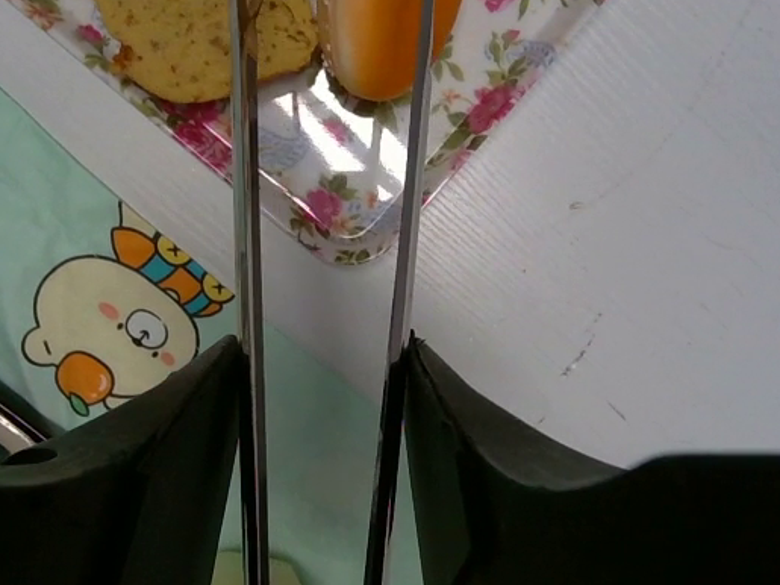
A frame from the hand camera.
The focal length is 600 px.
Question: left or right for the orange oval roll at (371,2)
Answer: The orange oval roll at (371,2)? right.

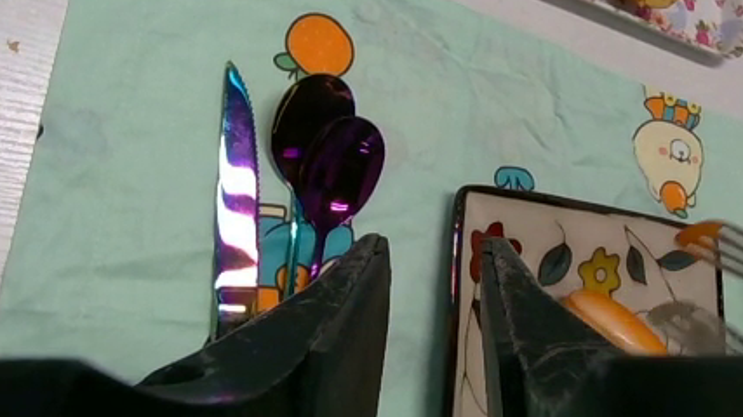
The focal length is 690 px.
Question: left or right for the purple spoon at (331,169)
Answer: The purple spoon at (331,169)? left.

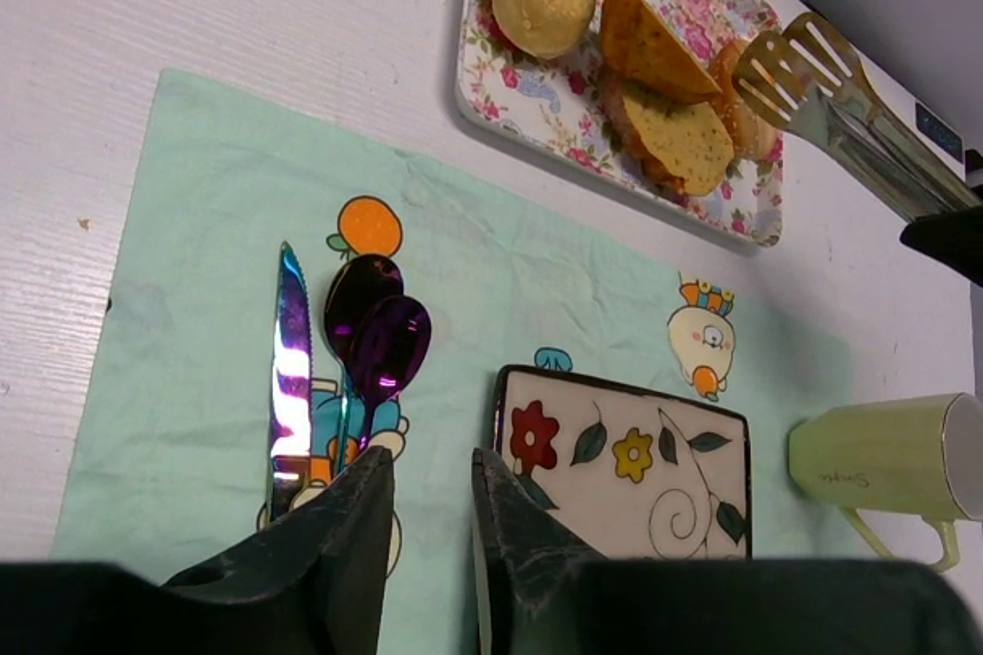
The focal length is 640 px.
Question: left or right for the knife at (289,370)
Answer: The knife at (289,370)? left.

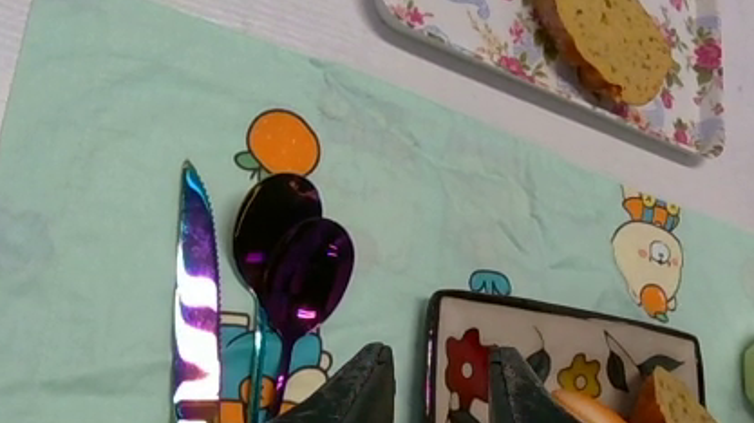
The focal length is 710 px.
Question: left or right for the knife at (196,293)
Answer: The knife at (196,293)? left.

